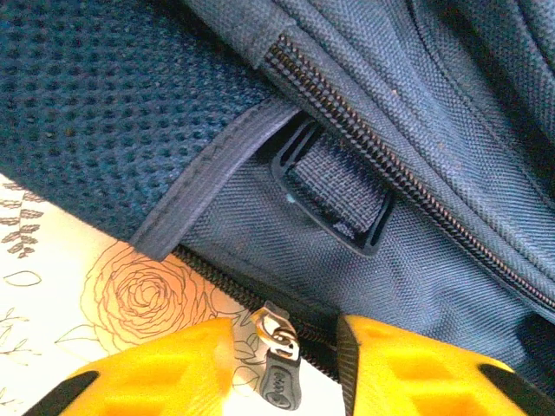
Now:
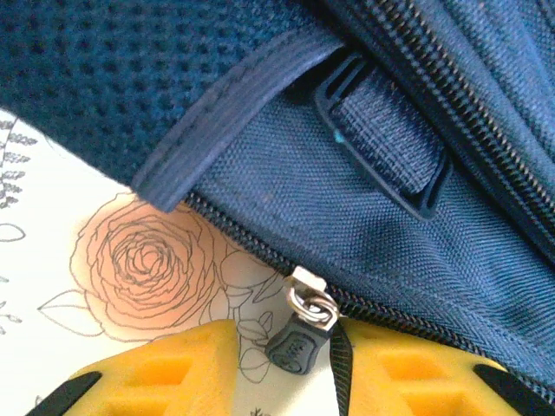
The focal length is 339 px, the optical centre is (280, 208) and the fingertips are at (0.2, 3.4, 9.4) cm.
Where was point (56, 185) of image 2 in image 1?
[66, 235]
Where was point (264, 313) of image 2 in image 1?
[251, 335]
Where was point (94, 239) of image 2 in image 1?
[100, 279]
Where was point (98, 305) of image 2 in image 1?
[106, 336]
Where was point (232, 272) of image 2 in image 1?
[221, 300]
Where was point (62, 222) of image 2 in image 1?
[72, 266]
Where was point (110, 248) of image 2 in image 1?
[114, 286]
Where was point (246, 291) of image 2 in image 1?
[234, 316]
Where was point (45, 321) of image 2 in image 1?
[62, 353]
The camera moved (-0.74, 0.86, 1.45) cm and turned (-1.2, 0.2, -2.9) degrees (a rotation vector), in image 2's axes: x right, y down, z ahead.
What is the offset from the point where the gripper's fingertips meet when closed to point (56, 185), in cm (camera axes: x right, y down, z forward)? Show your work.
In image 1: (66, 235)
Lens distortion: small
With the camera's turn undone = (66, 235) rotated by (1.2, -0.2, 2.9) degrees = (64, 217)
Shift in y = 217 - 185 = 32 px
Pixels from centre = 217 - 208 = 9 px
Depth = (focal length * move down - pixels from centre * move ahead) / shift = (339 * 0.86 - 9 * 1.45) / 32 = (291.54 - 13.05) / 32 = 278.49 / 32 = 8.7 cm
Right of the camera = (x - centre x) * depth / focal length = (56 - 280) * 8.7 / 339 = -5.7 cm
Down from the camera = (y - centre y) * depth / focal length = (185 - 208) * 8.7 / 339 = -0.6 cm
From the fingertips = (right, down, depth) - fingertips = (-5.7, -0.6, 8.7) - (0.2, 3.4, 9.4) = (-5.9, -4.0, -0.7) cm
Would the fingertips close on that exact spot? no
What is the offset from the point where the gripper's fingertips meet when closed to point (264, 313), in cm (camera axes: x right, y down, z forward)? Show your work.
In image 1: (251, 335)
Lens distortion: small
With the camera's turn undone = (251, 335) rotated by (1.2, -0.2, 2.9) degrees = (244, 325)
Shift in x = 244 - 264 = -20 px
Pixels from centre = 244 - 280 = -36 px
Depth = (focal length * move right - pixels from centre * move ahead) / shift = (339 * (-0.74) - (-36) * 1.45) / (-20) = (-250.86 - (-52.2)) / (-20) = -198.66 / (-20) = 9.9 cm
Right of the camera = (x - centre x) * depth / focal length = (264 - 280) * 9.9 / 339 = -0.5 cm
Down from the camera = (y - centre y) * depth / focal length = (313 - 208) * 9.9 / 339 = 3.1 cm
From the fingertips = (right, down, depth) - fingertips = (-0.5, 3.1, 9.9) - (0.2, 3.4, 9.4) = (-0.7, -0.3, 0.5) cm
Would the fingertips close on that exact spot? maybe
